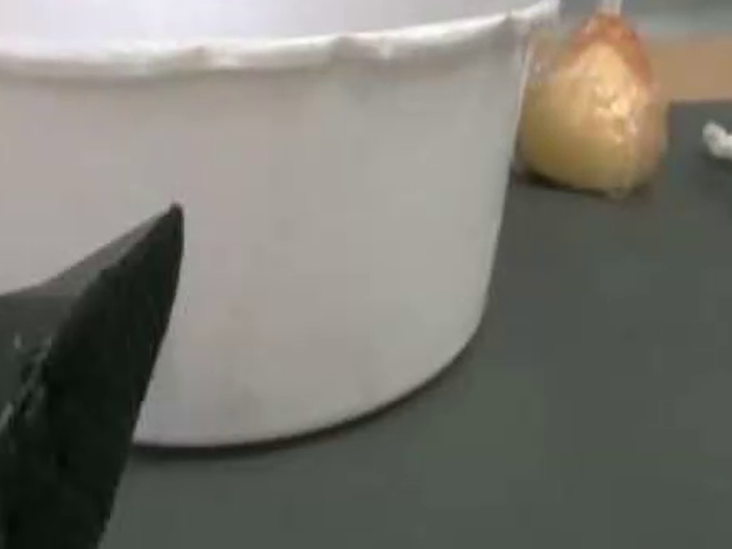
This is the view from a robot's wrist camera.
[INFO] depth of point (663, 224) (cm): 40.1
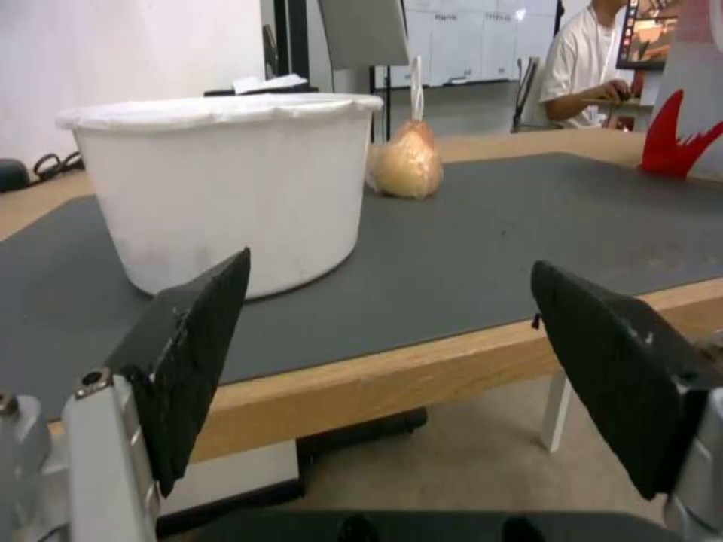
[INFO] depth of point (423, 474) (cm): 114.1
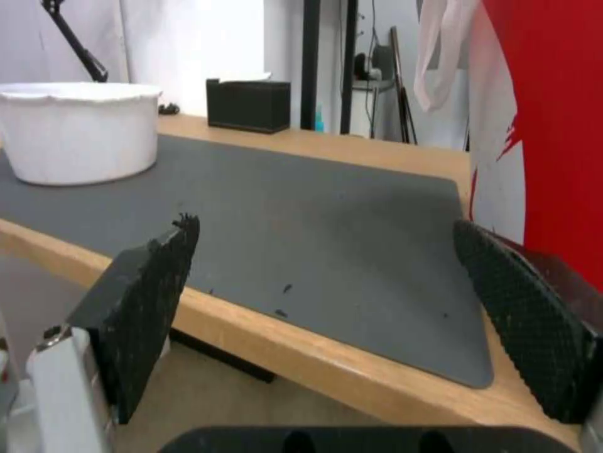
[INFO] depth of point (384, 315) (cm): 24.6
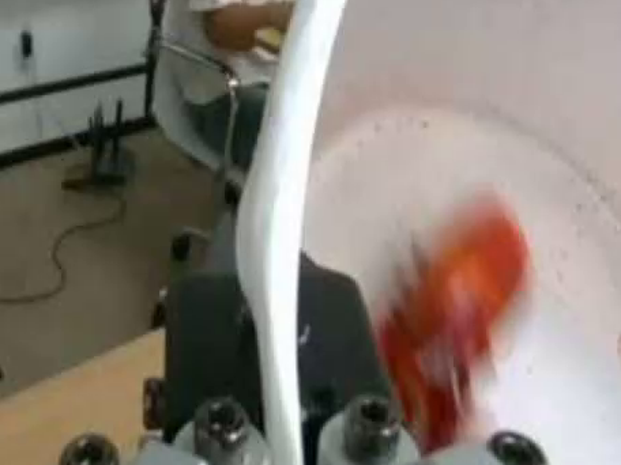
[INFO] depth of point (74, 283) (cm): 232.2
